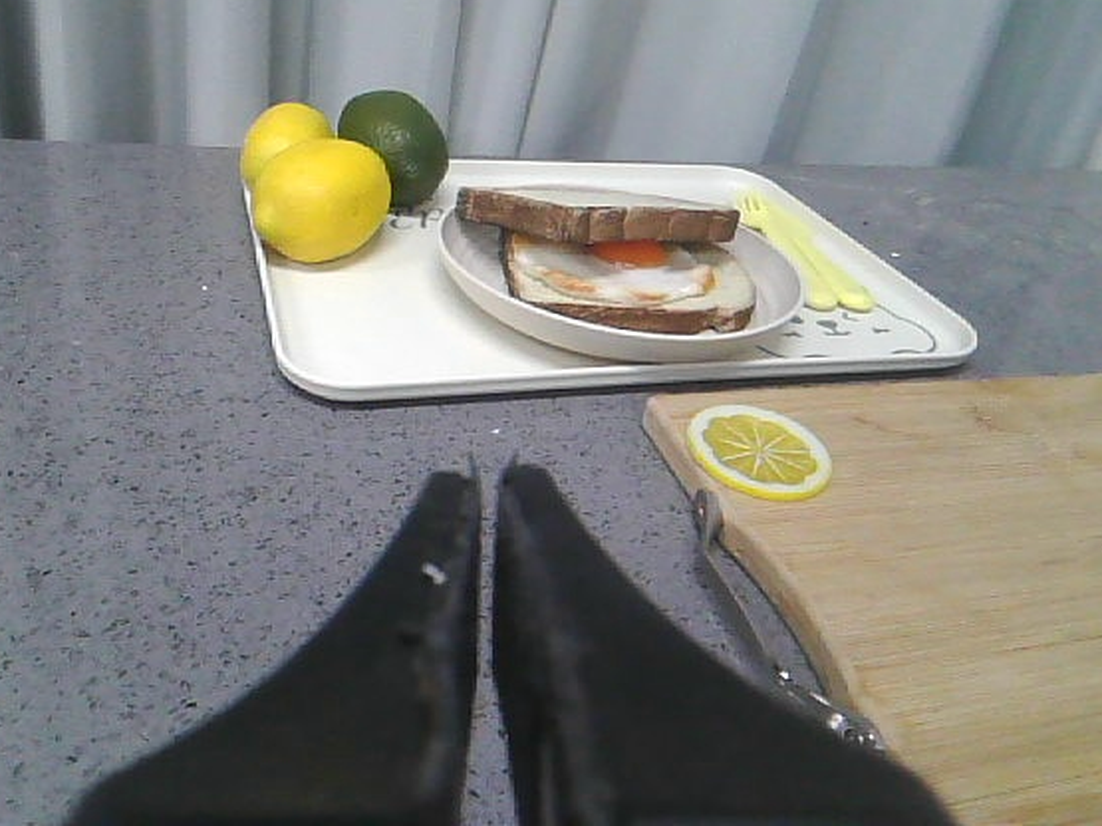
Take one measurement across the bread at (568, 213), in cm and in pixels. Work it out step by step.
True size ~ 15.3 cm
Endpoints: (457, 204), (736, 227)
Size in the image = sqrt((736 - 457)**2 + (227 - 204)**2) = 280 px
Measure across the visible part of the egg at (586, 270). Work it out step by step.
True size ~ 11.0 cm
Endpoints: (515, 266), (715, 279)
Size in the image = sqrt((715 - 515)**2 + (279 - 266)**2) = 200 px
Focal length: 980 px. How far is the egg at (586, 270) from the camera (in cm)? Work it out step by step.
Depth = focal length * true size / size in the image = 980 * 11.0 / 200 = 53.9 cm
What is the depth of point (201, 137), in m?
0.68
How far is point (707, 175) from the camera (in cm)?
73.7
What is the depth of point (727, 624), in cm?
34.3
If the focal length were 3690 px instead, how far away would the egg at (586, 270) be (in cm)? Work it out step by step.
Depth = focal length * true size / size in the image = 3690 * 11.0 / 200 = 202.9 cm
